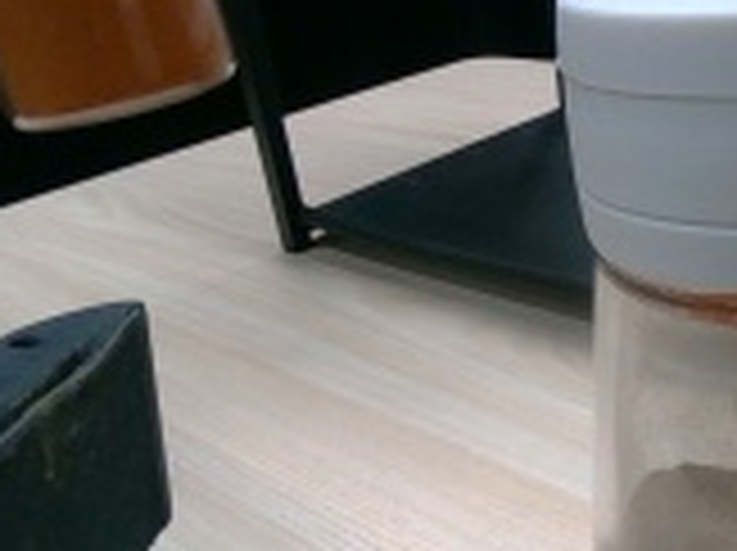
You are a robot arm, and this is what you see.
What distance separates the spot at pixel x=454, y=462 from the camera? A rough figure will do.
27 cm from the camera.
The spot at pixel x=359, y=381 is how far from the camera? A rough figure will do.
Around 32 cm.
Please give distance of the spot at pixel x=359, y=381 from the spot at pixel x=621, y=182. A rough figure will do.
Straight line: 20 cm.
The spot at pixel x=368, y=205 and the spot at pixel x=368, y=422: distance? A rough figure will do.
Straight line: 15 cm.
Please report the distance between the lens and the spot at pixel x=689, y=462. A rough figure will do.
Around 13 cm.
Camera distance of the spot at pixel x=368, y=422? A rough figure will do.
About 30 cm.
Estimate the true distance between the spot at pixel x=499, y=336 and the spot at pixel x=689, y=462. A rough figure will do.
Looks like 20 cm.
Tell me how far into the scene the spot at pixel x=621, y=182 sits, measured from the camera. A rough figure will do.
Estimated at 12 cm.
